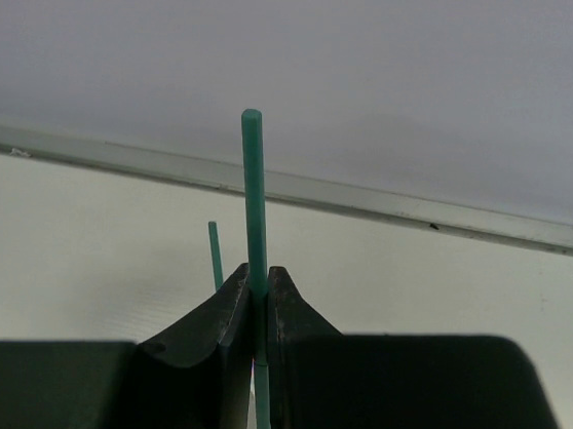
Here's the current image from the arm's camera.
Which is at a greater distance from the camera, the spot at pixel <4, 141> or the spot at pixel <526, 45>? the spot at pixel <4, 141>
How far is the spot at pixel <80, 335> from where the picture was taken? Roughly is fine. 29 centimeters
Determine whether the spot at pixel <282, 6> is positioned farther from the camera than the spot at pixel <514, 288>. Yes or no? no
Measure how far the spot at pixel <4, 141> and the spot at pixel <526, 45> are from each other. Roughly is fine. 41 centimeters
Find the distance between the spot at pixel <25, 65> and the camera. Roughly is fine. 30 centimeters
The spot at pixel <529, 195> closer than 23 centimeters to the lens? Yes or no? no
Estimate how far the spot at pixel <80, 335> lies from the spot at pixel <282, 6> in the physical scene. Roughly is fine. 26 centimeters
Taking depth into account, what's the distance between the spot at pixel <25, 65> and the spot at pixel <514, 288>? Roughly is fine. 41 centimeters
